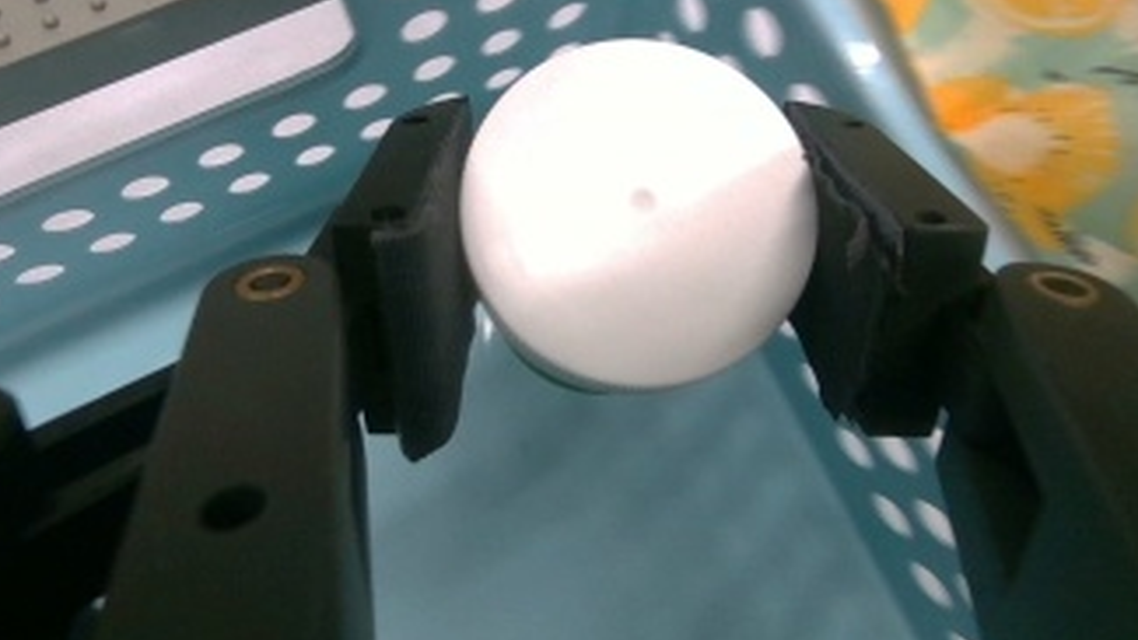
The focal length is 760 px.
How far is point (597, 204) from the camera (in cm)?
9.3
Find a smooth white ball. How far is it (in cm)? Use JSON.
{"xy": [639, 201], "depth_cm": 9.3}
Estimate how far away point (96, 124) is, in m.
0.133
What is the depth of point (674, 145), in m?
0.096
